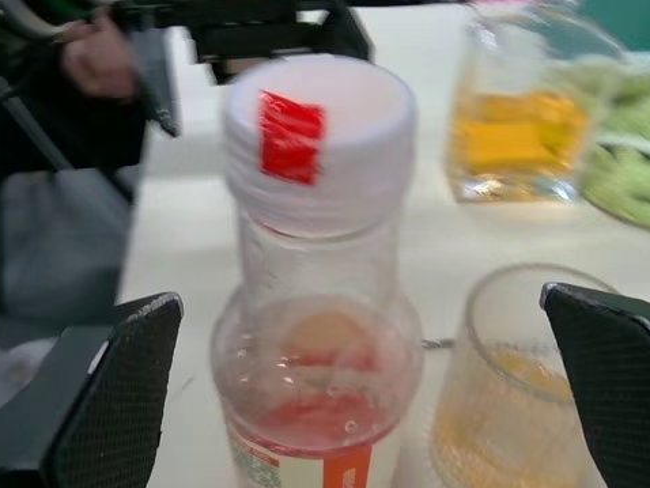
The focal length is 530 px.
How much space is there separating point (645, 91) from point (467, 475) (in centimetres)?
36.6

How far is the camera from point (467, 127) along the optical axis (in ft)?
1.231

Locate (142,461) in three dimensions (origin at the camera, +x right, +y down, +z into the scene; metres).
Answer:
(-0.028, 0.033, 0.079)

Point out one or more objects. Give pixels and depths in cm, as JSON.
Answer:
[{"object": "little yellow liquid", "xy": [492, 469], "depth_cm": 21.2}]

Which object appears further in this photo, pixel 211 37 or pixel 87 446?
pixel 211 37

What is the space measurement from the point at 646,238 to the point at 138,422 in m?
0.393

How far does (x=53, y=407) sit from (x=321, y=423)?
0.094 meters

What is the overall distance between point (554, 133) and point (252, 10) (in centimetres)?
22.4

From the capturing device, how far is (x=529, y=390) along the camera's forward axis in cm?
17.4

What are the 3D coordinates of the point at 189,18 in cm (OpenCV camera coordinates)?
(-6.6, -11.0, 26.2)

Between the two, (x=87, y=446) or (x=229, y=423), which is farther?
(x=229, y=423)

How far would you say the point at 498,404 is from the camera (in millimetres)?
189

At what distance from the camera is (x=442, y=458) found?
0.793 feet

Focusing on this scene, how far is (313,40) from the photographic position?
0.274 metres

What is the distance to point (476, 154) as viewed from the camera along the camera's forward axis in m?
0.381

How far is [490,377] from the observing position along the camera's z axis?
7.30 inches

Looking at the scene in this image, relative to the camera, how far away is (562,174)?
0.393 metres

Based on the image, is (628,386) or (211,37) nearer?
(628,386)
